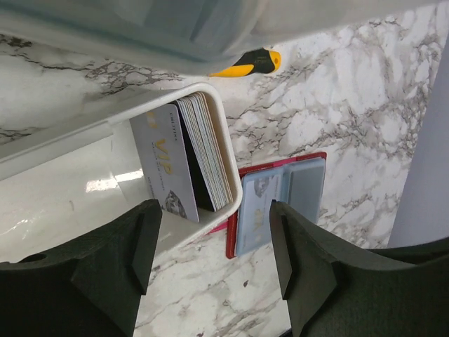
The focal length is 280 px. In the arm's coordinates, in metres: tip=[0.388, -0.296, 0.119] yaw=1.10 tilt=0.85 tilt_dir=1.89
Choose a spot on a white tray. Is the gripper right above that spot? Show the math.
White tray: pixel (50, 168)
Where the gripper would land: (160, 176)
Gap right in the image: about -0.064 m
Gap up in the image: about 0.013 m
Image right, in the arm's axes = (cos(yaw), sin(yaw)) = (cos(1.10), sin(1.10)) = (0.454, 0.891)
Image up, in the arm's axes = (-sin(yaw), cos(yaw)) = (-0.891, 0.454)
Move = gap right * image right + gap up * image up = -0.064 * (0.454, 0.891) + 0.013 * (-0.891, 0.454) = (-0.041, -0.051) m
New position = tip + move = (0.388, -0.296) + (-0.041, -0.051) = (0.347, -0.347) m
Distance to move = sqrt((-0.041)^2 + (-0.051)^2) = 0.065 m
Lined up (within 0.02 m)? 0.065 >= 0.02, so no
